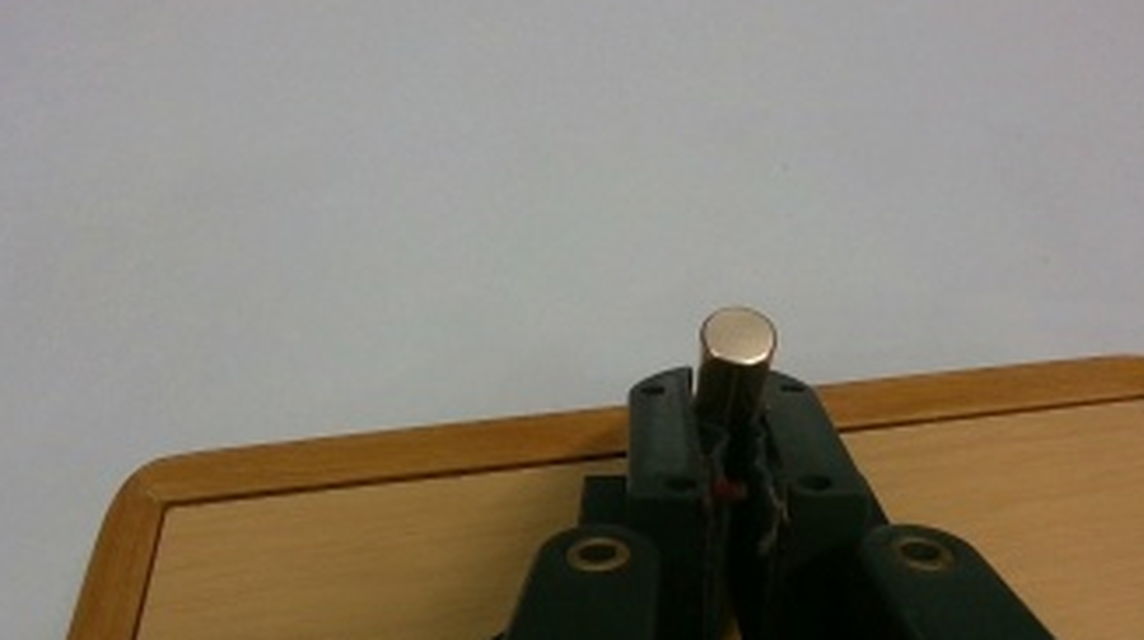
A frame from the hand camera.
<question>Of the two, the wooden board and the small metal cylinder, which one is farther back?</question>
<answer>the wooden board</answer>
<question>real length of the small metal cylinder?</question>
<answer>approx. 0.5 inches</answer>
